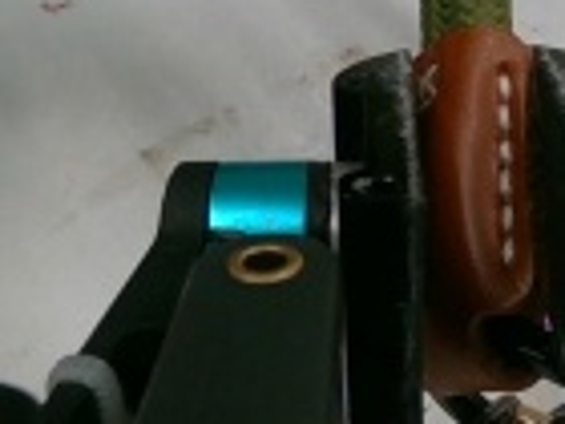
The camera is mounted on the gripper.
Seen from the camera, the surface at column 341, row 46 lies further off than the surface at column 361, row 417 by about 7.2 inches.
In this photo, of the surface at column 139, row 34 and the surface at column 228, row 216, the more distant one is the surface at column 139, row 34.
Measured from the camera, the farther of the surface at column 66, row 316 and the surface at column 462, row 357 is the surface at column 66, row 316.
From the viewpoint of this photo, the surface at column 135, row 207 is 9.5 inches away.
